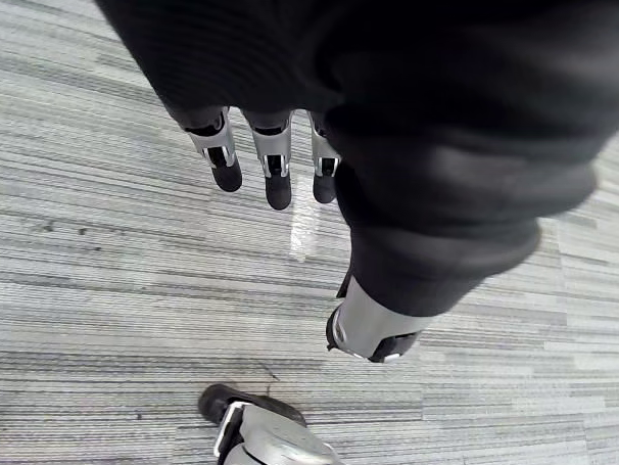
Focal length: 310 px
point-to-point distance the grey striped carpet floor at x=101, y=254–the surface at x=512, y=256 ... 603 mm.
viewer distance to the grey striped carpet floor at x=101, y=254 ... 523 mm.
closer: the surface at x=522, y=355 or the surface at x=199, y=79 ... The surface at x=199, y=79.
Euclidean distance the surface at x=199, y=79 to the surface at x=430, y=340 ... 700 mm.
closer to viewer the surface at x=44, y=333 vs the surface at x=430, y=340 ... The surface at x=44, y=333.
